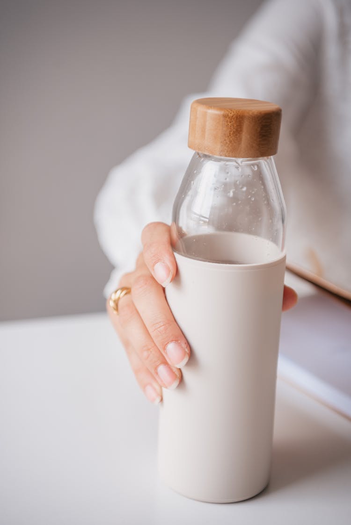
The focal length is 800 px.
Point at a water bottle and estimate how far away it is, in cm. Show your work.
Pixel: (224, 303)
Endpoints: (215, 501), (234, 98)
Size in pixels = √((234 − 215)² + (501 − 98)²) = 403 px
Real size ≈ 23.2 cm
Depth = focal length × real size ÷ size in pixels = 800 × 23.2 ÷ 403 = 46.1 cm
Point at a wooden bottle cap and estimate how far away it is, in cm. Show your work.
Pixel: (235, 127)
Endpoints: (189, 125), (279, 129)
Size in pixels = √((279 − 189)² + (129 − 125)²) = 90 px
Real size ≈ 4.7 cm
Depth = focal length × real size ÷ size in pixels = 800 × 4.7 ÷ 90 = 41.8 cm
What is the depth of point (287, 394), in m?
0.597
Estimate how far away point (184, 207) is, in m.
0.466
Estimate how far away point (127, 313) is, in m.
0.548
